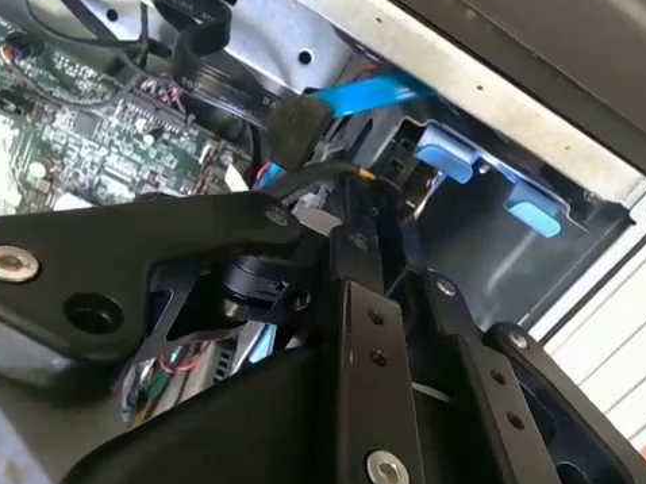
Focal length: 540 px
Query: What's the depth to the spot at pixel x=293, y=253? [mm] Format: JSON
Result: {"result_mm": 114}
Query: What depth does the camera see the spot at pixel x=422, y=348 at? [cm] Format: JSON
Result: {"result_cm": 11.1}
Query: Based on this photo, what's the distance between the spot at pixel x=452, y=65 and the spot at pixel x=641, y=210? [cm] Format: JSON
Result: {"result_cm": 6.5}
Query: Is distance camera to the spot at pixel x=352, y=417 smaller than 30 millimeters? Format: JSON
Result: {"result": false}
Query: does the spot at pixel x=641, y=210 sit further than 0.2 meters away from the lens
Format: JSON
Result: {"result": false}
